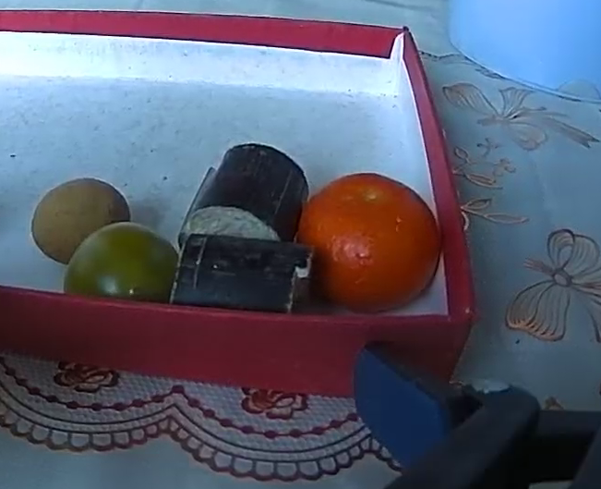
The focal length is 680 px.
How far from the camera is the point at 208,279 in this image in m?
0.169

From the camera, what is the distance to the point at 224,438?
17.1 centimetres

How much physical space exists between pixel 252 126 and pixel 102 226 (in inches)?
4.26

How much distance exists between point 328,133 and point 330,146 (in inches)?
0.45

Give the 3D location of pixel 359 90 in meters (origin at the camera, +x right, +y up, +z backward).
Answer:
(0.029, 0.072, -0.322)

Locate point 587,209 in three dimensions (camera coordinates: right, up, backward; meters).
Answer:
(0.117, 0.012, -0.262)

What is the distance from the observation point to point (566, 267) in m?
0.232

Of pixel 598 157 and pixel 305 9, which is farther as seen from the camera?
pixel 305 9

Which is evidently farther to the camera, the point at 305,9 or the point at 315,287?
the point at 305,9

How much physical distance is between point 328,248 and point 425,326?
44 mm

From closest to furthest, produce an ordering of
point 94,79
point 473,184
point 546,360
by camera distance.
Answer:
point 546,360, point 473,184, point 94,79

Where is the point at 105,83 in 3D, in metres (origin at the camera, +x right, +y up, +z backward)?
(-0.094, 0.078, -0.318)

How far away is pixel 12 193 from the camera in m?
0.244

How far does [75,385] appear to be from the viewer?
0.178 m

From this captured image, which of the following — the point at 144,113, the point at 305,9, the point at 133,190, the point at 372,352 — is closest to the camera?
the point at 372,352

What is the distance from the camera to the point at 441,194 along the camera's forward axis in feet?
0.706

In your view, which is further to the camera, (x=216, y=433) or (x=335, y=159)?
(x=335, y=159)

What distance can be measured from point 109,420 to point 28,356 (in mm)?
32

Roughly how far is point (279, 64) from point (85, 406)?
199 mm

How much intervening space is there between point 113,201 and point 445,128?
164 millimetres

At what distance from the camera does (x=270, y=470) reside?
0.538 ft

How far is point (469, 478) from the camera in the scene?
75 millimetres

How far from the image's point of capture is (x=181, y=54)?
1.039 feet
